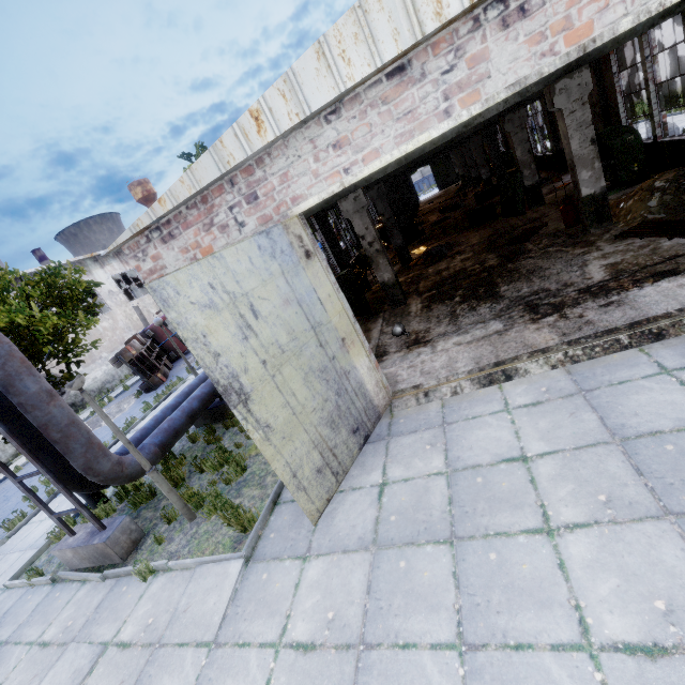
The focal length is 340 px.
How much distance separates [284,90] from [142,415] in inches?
569

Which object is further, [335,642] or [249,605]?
[249,605]

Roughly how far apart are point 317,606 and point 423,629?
1.30 m

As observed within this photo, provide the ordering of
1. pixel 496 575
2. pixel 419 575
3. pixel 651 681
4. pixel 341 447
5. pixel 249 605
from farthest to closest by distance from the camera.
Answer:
1. pixel 341 447
2. pixel 249 605
3. pixel 419 575
4. pixel 496 575
5. pixel 651 681

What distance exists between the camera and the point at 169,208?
5762 mm

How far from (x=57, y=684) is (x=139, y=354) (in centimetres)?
1618

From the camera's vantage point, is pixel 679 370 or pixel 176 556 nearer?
pixel 679 370

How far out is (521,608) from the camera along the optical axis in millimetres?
3059

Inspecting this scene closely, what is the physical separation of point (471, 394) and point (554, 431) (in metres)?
1.60

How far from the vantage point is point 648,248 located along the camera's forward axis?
24.1 feet

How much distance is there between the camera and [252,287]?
4.66 meters

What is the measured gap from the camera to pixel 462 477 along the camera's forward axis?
4.56 metres

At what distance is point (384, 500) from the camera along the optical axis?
484cm

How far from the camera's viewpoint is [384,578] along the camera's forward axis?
387 cm

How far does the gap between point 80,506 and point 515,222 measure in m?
16.6

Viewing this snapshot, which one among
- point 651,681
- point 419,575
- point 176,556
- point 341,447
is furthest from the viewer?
point 176,556

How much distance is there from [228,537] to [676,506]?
5837 mm

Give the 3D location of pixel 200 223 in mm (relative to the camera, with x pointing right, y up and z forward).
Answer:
(-2496, 2100, 6027)

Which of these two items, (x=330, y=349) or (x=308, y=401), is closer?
(x=308, y=401)

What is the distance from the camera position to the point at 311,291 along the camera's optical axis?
5.54m

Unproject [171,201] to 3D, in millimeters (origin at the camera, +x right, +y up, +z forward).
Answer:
(-2843, 2344, 5703)

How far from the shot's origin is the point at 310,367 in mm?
5262

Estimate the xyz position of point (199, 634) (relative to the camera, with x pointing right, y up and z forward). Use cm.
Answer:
(-180, -368, 432)
